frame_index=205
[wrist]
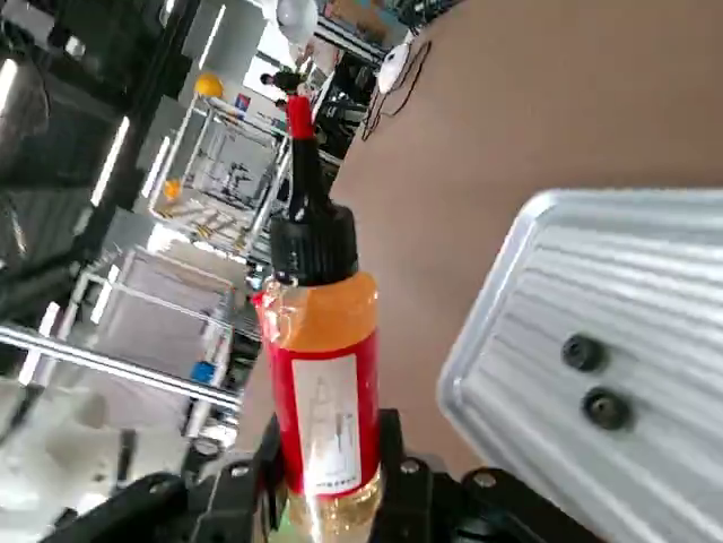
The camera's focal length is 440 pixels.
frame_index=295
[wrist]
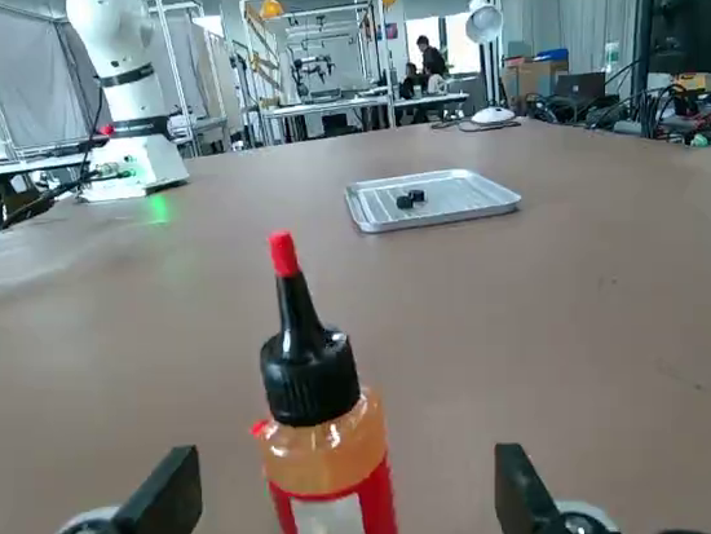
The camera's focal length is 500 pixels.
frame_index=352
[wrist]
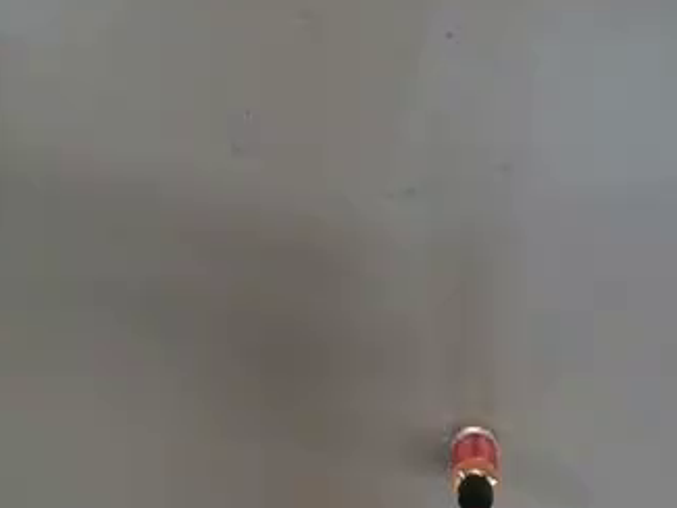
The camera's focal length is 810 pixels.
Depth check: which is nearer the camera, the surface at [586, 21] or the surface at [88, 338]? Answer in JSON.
{"answer": "surface at [586, 21]"}
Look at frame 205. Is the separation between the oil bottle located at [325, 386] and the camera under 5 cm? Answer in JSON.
{"answer": false}
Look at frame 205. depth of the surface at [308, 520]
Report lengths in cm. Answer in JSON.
{"answer_cm": 12.9}
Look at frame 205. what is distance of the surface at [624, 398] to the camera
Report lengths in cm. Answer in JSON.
{"answer_cm": 23.3}
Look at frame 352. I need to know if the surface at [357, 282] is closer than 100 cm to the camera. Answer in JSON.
{"answer": true}
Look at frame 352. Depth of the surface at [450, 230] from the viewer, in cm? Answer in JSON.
{"answer_cm": 58.6}
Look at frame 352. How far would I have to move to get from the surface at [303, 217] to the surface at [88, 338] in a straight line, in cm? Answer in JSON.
{"answer_cm": 19.8}
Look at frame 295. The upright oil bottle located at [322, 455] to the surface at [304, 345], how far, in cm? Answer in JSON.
{"answer_cm": 2.6}
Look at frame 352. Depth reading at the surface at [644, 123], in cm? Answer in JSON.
{"answer_cm": 55.4}
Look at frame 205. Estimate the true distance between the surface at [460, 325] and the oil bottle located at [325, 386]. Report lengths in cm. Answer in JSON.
{"answer_cm": 31.8}
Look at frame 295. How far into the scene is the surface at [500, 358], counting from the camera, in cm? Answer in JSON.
{"answer_cm": 28.9}
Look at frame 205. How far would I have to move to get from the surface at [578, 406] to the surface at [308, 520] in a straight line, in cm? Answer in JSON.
{"answer_cm": 19.2}
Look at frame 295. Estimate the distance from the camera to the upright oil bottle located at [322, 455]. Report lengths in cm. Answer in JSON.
{"answer_cm": 11.3}
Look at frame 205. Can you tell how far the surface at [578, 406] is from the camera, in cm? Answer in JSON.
{"answer_cm": 25.6}
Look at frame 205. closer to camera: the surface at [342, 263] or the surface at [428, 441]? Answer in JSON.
{"answer": "surface at [342, 263]"}
